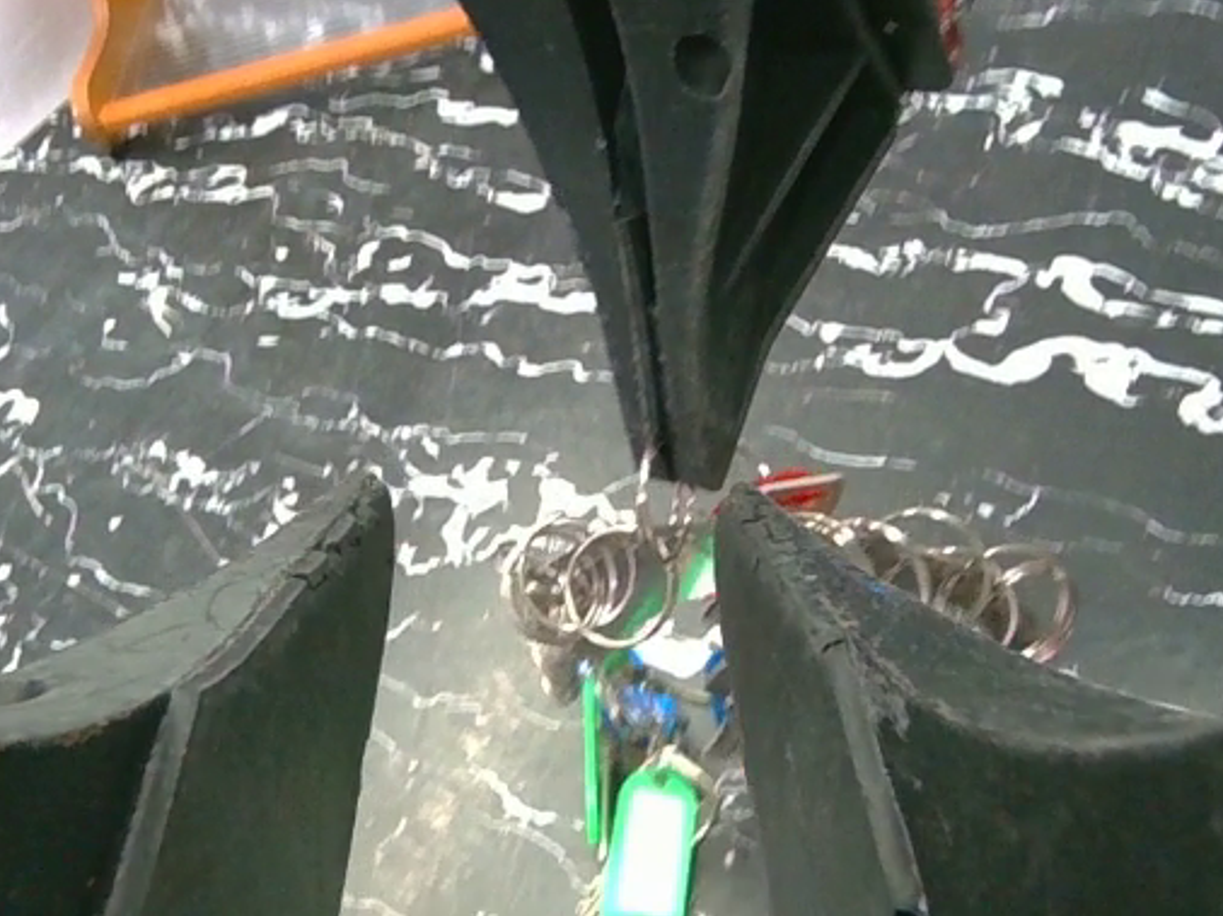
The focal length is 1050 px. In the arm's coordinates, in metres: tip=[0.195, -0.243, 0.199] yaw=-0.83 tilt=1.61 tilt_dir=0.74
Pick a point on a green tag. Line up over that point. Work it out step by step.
Green tag: pixel (658, 796)
Spot straight below the gripper: (705, 880)
Error right in the image: about -0.011 m
Error up in the image: about 0.022 m
Image right, in the arm's axes = (cos(yaw), sin(yaw)) = (cos(-0.83), sin(-0.83)) = (0.675, -0.738)
Image up, in the arm's axes = (-sin(yaw), cos(yaw)) = (0.738, 0.675)
Move = error right * image right + error up * image up = -0.011 * (0.675, -0.738) + 0.022 * (0.738, 0.675) = (0.009, 0.023) m
Goal = tip + move = (0.195, -0.243) + (0.009, 0.023) = (0.204, -0.220) m
Distance to move = sqrt(0.009^2 + 0.023^2) = 0.025 m
Lined up already (within 0.02 m)? 0.025 >= 0.02, so no
